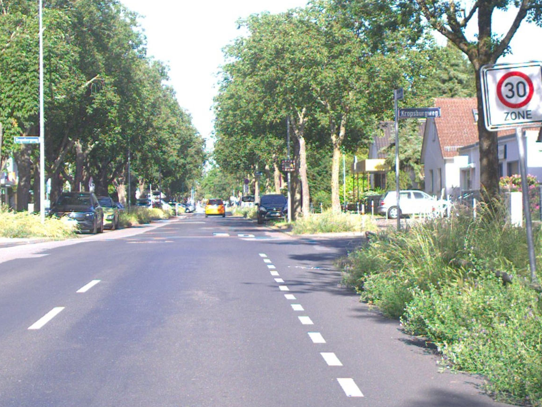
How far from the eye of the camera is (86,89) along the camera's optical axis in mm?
65093

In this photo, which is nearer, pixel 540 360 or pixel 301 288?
pixel 540 360

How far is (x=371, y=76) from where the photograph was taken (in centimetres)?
5175

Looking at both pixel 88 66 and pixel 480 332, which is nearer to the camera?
pixel 480 332

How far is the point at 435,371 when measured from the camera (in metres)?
13.8

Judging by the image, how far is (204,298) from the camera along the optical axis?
22.0m

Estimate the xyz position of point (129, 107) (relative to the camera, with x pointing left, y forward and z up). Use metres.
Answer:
(6.12, 69.69, 4.11)

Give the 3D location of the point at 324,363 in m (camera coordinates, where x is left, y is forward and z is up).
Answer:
(-0.47, 14.13, -1.39)

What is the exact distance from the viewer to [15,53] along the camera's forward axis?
5621cm

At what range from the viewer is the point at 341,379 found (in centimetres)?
1289

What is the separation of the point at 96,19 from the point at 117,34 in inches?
59.0

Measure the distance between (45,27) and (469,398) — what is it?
46.6 metres

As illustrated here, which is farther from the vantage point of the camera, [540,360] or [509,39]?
[509,39]

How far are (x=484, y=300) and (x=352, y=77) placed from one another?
116ft

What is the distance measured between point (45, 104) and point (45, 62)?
1.49 m

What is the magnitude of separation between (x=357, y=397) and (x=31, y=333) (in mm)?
5497

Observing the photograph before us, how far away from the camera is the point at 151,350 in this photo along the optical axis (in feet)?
48.8

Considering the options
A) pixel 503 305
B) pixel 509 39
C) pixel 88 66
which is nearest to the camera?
pixel 503 305

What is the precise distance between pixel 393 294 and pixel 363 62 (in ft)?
102

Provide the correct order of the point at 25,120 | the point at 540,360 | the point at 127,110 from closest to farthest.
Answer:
1. the point at 540,360
2. the point at 25,120
3. the point at 127,110

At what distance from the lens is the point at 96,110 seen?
2843 inches

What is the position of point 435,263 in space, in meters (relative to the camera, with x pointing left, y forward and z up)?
(-2.02, 19.84, -0.73)

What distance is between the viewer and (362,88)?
54.9 meters
